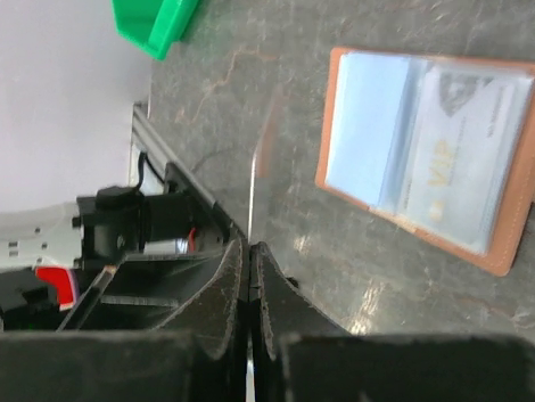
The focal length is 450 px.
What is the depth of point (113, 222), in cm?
49.3
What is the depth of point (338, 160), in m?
0.320
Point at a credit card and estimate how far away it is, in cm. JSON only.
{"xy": [470, 107], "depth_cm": 22.9}
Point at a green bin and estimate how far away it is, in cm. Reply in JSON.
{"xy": [167, 16], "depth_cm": 51.5}
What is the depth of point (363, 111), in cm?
29.3
